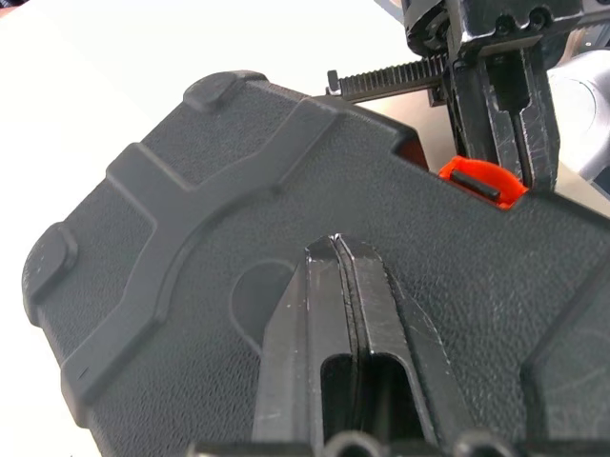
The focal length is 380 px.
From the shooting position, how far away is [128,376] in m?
0.115

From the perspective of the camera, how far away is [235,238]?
0.124 metres

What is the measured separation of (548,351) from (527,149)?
6.7 cm

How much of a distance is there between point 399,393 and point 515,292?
0.158 feet

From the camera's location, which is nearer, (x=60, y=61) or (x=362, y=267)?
(x=362, y=267)

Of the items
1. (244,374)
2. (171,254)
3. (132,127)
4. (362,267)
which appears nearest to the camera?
(362,267)

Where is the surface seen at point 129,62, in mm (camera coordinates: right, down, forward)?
(-146, -139, 312)

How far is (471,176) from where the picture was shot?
110mm

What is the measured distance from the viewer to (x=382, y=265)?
3.12 inches

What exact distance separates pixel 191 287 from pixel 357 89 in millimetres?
97

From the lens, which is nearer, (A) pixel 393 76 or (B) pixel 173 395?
(B) pixel 173 395

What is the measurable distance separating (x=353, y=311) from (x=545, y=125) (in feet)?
0.321

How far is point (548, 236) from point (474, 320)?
2.8cm

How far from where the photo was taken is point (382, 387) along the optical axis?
0.200ft

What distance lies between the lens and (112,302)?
0.433 ft

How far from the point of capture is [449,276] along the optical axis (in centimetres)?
9.6

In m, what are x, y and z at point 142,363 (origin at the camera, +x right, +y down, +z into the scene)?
(-0.050, 0.042, 0.115)

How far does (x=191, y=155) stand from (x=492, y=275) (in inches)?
4.64

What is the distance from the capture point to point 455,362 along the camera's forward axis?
0.287 ft

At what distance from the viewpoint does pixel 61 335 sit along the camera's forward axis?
0.135 metres

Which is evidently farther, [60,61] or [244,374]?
[60,61]

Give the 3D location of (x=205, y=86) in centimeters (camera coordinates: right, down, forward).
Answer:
(-4.3, -6.2, 16.4)

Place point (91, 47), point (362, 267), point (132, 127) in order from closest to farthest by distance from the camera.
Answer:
1. point (362, 267)
2. point (132, 127)
3. point (91, 47)
